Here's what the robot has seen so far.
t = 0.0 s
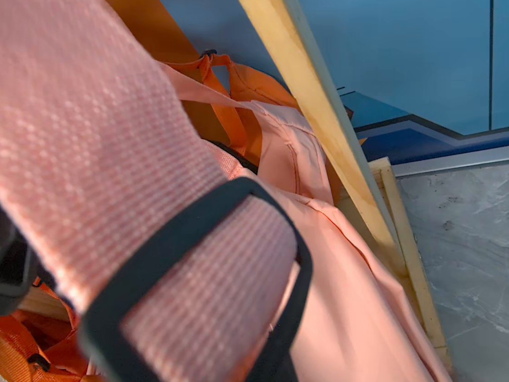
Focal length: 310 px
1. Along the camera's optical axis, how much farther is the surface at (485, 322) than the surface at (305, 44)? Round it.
roughly 0.19m
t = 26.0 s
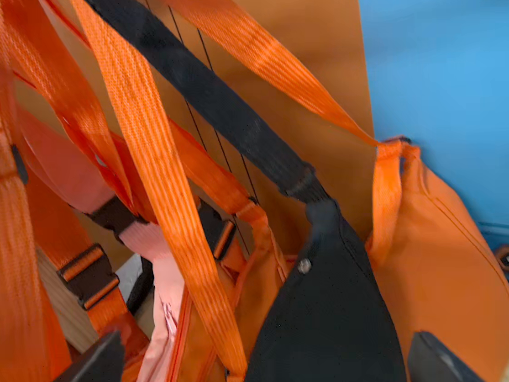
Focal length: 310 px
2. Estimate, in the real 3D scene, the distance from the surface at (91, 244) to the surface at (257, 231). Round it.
roughly 0.17m
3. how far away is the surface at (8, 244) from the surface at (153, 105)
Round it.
roughly 0.09m
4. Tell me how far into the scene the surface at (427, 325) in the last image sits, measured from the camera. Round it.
roughly 0.31m
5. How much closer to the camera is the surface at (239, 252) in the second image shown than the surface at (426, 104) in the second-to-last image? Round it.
0.05m
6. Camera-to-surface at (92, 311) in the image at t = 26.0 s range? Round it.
roughly 0.35m
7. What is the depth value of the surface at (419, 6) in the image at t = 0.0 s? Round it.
roughly 0.30m
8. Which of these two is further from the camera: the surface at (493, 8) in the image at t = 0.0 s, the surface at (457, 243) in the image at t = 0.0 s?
the surface at (457, 243) in the image at t = 0.0 s
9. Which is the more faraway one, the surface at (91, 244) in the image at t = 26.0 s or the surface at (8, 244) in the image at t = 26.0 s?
the surface at (91, 244) in the image at t = 26.0 s
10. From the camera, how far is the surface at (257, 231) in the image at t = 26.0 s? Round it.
roughly 0.35m
